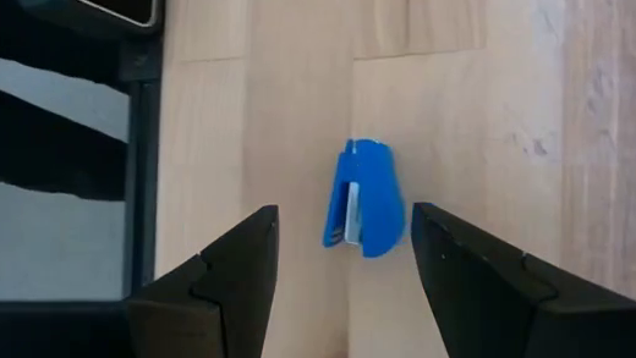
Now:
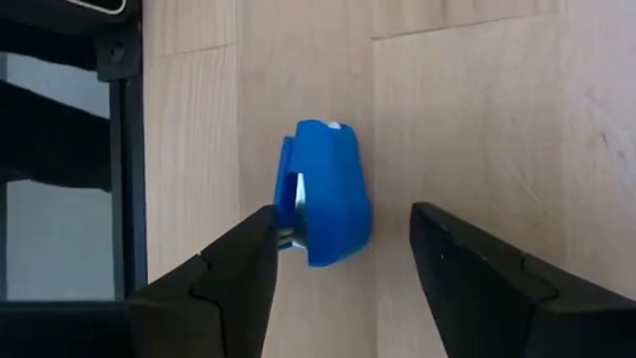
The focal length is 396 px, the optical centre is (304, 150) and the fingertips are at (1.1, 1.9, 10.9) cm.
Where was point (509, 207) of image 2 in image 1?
[450, 190]
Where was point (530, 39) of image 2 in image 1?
[467, 67]
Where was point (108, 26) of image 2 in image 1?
[137, 36]
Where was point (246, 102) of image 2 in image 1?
[251, 104]
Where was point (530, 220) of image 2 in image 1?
[463, 199]
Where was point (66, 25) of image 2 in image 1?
[104, 33]
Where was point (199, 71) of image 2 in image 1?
[212, 78]
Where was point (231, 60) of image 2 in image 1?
[240, 71]
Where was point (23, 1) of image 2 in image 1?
[79, 13]
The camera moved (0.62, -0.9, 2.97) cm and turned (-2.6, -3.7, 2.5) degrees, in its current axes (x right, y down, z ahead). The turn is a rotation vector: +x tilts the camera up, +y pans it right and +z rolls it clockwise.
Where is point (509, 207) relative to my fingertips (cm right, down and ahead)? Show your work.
Match in image 1: (450, 190)
Lens distortion: small
Corrected for the turn = (450, 190) rotated by (2.6, 3.7, -2.5) degrees = (481, 166)
Shift in y = 166 - 207 = -41 px
Pixels from centre = 166 - 150 = 16 px
Depth = (focal length × move down - pixels from centre × move ahead) / shift = (396 × (-0.9) - 16 × 2.97) / (-41) = (-356.4 - 47.52) / (-41) = -403.92 / (-41) = 9.9 cm
Right of the camera = (x - centre x) × depth / focal length = (509 - 304) × 9.9 / 396 = 5.1 cm
Down from the camera = (y - centre y) × depth / focal length = (207 - 150) × 9.9 / 396 = 1.4 cm
From the fingertips = (right, down, depth) - fingertips = (5.1, 1.4, 9.9) - (1.1, 1.9, 10.9) = (4.0, -0.5, -1.0) cm
Between the fingers? maybe
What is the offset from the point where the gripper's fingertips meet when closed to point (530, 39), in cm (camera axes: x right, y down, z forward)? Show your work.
Match in image 1: (467, 67)
Lens distortion: small
Corrected for the turn = (467, 67) rotated by (2.6, 3.7, -2.5) degrees = (495, 37)
Shift in x = 495 - 530 = -35 px
Pixels from centre = 495 - 304 = 191 px
Depth = (focal length × move right - pixels from centre × move ahead) / shift = (396 × 0.62 - 191 × 2.97) / (-35) = (245.52 - 567.27) / (-35) = -321.75 / (-35) = 9.2 cm
Right of the camera = (x - centre x) × depth / focal length = (530 - 304) × 9.2 / 396 = 5.3 cm
Down from the camera = (y - centre y) × depth / focal length = (39 - 150) × 9.2 / 396 = -2.6 cm
From the fingertips = (right, down, depth) - fingertips = (5.3, -2.6, 9.2) - (1.1, 1.9, 10.9) = (4.2, -4.5, -1.7) cm
Between the fingers? no
